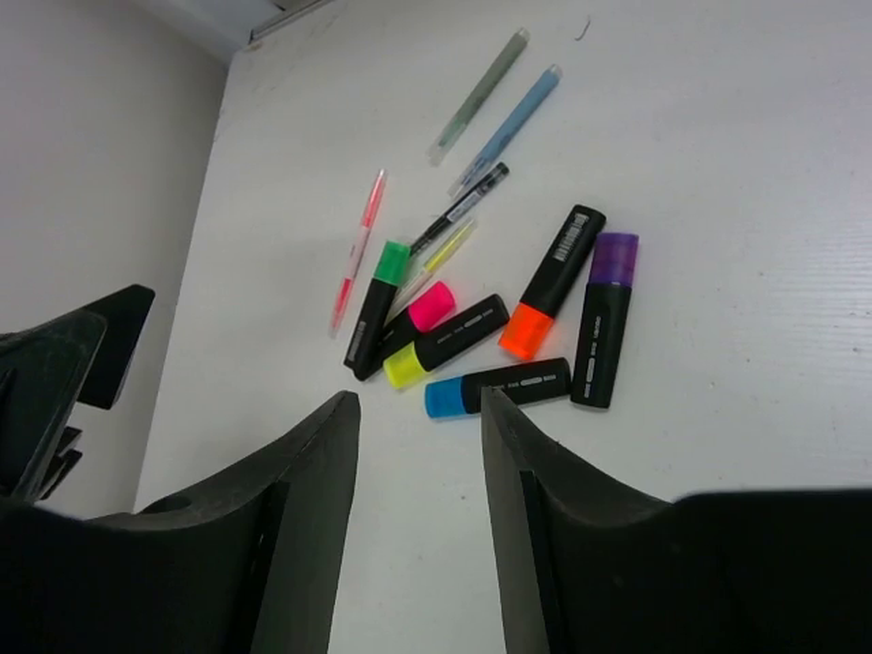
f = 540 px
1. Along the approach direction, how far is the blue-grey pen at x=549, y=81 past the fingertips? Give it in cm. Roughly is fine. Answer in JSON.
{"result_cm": 30}
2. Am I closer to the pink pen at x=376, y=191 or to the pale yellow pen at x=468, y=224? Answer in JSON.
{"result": "pale yellow pen"}
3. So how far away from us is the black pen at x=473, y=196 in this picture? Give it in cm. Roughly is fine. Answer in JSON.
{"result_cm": 40}
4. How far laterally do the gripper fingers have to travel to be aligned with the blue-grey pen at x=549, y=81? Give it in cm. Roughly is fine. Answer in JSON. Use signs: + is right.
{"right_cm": 9}
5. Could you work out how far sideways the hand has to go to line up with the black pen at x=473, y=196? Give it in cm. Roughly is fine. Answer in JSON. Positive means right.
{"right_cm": 3}
